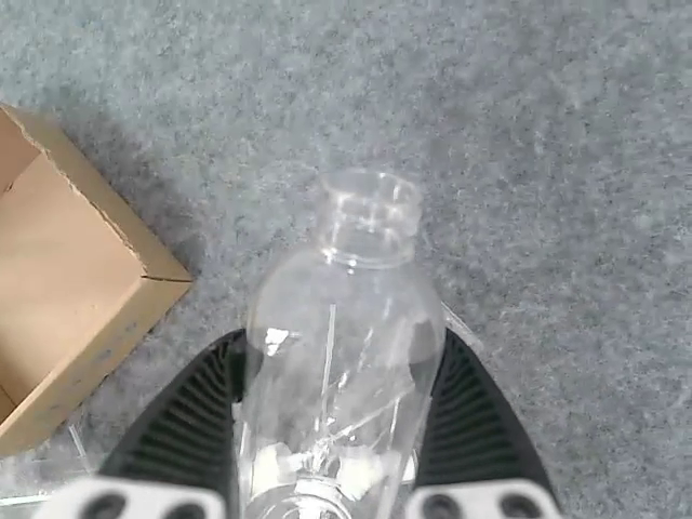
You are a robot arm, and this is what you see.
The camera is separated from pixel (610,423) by 26 centimeters.
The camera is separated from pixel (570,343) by 26 centimeters.
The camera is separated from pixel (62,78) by 34 centimeters.
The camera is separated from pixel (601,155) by 27 centimeters.
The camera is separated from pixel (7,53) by 36 centimeters.
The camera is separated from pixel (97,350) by 27 centimeters.
